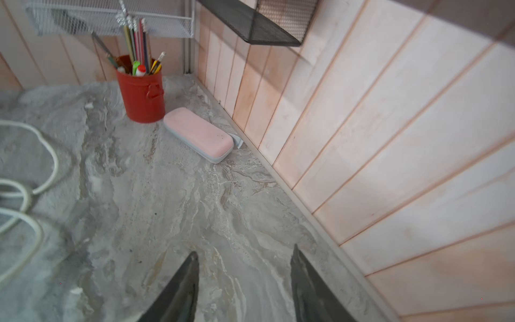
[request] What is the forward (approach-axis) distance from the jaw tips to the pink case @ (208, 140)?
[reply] Looks like 0.317 metres.
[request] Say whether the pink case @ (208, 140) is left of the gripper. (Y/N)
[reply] Y
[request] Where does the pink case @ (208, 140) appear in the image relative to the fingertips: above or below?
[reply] In the image, the pink case @ (208, 140) is above the fingertips.
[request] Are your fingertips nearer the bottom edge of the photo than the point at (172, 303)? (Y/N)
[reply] N.
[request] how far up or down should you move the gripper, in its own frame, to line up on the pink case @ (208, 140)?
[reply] Go 0.058 metres down.
